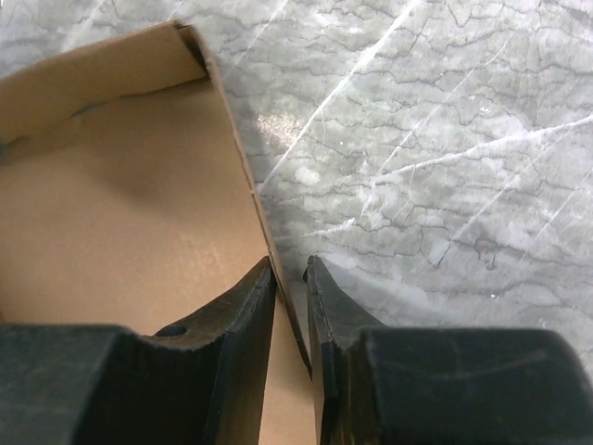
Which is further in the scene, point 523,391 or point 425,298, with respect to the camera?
point 425,298

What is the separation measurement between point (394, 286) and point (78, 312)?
14.1 centimetres

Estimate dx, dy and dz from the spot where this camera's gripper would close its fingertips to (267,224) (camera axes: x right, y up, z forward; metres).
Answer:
(-0.010, 0.017, 0.001)

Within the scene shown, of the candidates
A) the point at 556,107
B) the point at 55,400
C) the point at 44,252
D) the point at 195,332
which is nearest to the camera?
the point at 55,400

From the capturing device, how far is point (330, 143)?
0.148 metres

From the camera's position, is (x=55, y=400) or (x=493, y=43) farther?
(x=493, y=43)

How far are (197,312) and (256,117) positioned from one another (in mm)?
90

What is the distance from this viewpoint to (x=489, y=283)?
0.145m

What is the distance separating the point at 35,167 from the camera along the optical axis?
0.521ft

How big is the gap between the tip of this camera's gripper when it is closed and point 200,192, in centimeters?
4.9

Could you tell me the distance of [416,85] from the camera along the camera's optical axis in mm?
143

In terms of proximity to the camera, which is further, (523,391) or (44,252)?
(44,252)

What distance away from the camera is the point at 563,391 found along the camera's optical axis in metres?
0.031

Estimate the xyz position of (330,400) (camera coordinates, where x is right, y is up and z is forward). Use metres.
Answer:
(0.004, -0.028, 0.056)

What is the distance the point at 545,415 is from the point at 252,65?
0.150 m

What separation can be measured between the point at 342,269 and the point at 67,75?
12.7cm

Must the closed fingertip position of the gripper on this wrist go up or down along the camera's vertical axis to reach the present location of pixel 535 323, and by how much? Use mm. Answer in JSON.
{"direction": "down", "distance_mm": 23}

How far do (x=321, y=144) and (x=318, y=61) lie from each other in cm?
3.3

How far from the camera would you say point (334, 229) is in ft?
0.494

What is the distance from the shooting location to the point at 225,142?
15.2 centimetres

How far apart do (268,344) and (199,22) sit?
5.14 inches

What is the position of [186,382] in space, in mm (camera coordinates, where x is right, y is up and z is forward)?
(-16, -22, 48)

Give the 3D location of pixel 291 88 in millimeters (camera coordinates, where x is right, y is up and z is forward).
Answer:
(-5, 54, 148)

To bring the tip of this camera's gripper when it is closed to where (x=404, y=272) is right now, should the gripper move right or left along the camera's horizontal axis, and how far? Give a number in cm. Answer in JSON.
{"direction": "right", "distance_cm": 4.6}

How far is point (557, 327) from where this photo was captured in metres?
0.144

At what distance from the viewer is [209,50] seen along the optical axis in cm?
14.1

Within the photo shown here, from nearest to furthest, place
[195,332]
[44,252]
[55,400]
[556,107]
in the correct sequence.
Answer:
[55,400] < [195,332] < [556,107] < [44,252]
